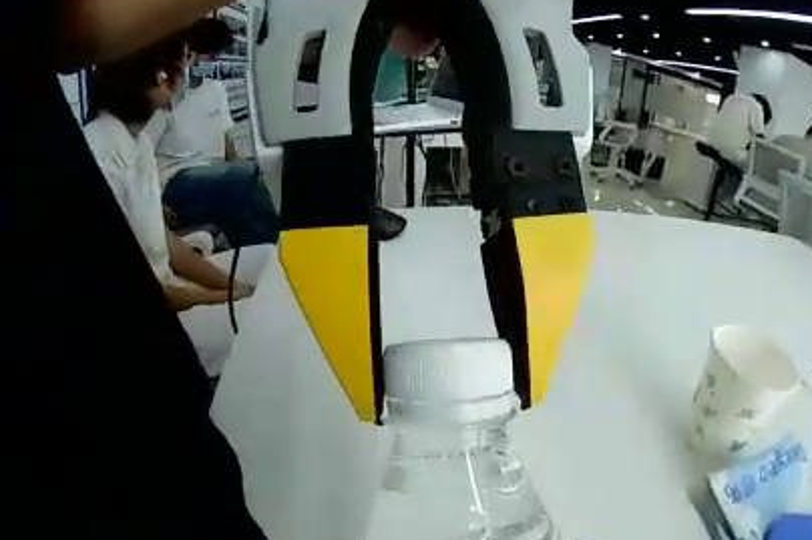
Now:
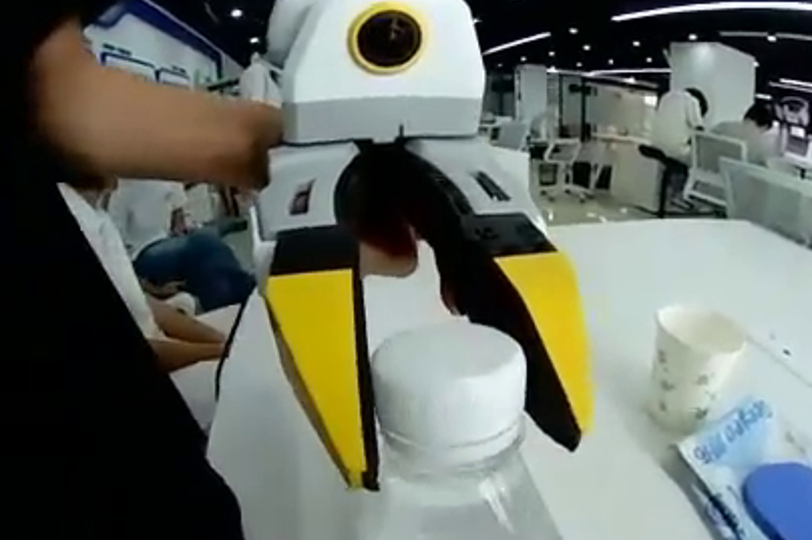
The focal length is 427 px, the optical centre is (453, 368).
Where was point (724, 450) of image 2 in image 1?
[754, 491]
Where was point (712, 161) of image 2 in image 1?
[770, 172]
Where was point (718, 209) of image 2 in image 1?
[767, 221]
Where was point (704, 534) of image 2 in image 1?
out of view
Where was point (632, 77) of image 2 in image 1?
[697, 72]
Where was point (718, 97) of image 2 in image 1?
[782, 108]
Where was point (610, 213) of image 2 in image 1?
[656, 205]
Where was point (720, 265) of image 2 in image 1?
[769, 284]
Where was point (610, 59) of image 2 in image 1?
[678, 51]
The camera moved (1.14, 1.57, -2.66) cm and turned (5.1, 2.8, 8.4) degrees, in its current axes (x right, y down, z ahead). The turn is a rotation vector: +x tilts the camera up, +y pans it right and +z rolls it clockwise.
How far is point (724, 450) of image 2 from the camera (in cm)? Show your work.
In image 1: (754, 491)
Lens distortion: too large to triangulate
Estimated depth ≈ 26.5 cm
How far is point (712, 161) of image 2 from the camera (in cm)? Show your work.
In image 1: (770, 172)
Lens distortion: too large to triangulate
Estimated depth ≈ 226.1 cm
